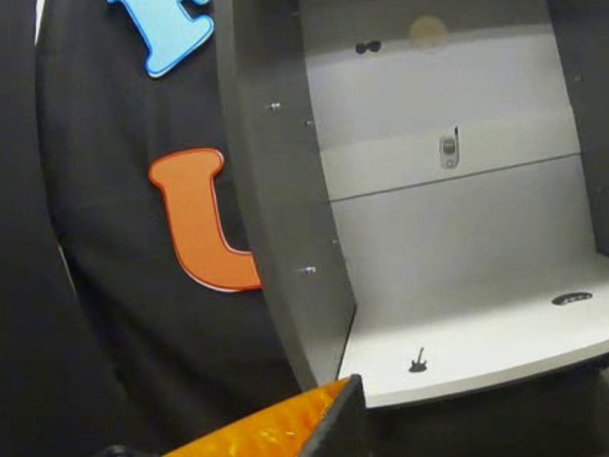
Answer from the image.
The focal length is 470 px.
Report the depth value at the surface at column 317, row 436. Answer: 116 millimetres
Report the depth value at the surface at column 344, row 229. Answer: 597 millimetres
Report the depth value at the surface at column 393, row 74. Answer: 565 millimetres
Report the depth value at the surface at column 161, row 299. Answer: 874 millimetres
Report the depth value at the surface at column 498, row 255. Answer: 563 millimetres
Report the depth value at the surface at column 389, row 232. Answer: 586 millimetres
